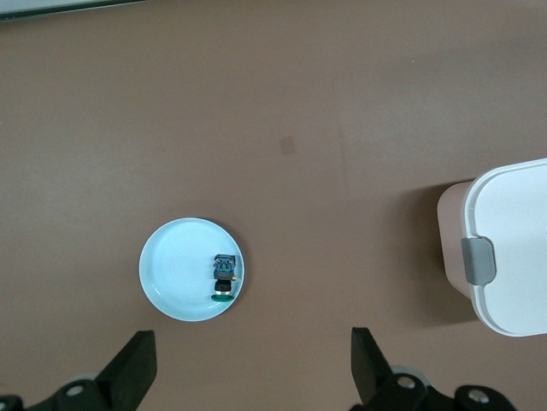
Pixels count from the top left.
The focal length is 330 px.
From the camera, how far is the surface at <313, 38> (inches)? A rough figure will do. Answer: 23 in
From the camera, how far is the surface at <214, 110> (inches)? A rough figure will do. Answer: 23 in
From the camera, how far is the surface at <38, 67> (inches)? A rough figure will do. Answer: 23 in
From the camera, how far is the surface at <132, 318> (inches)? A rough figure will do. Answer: 24 in
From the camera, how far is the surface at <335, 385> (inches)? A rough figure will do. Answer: 24 in
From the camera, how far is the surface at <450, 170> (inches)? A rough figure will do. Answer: 23 in
